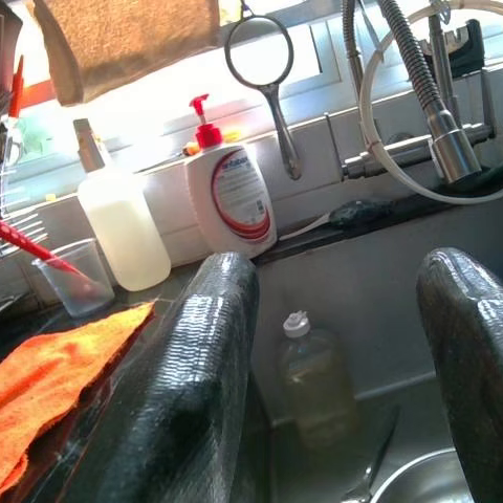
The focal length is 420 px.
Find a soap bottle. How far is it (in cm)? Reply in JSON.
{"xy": [316, 381], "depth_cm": 47.1}
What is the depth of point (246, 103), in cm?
58.0
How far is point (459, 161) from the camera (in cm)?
27.0
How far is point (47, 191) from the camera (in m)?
0.591
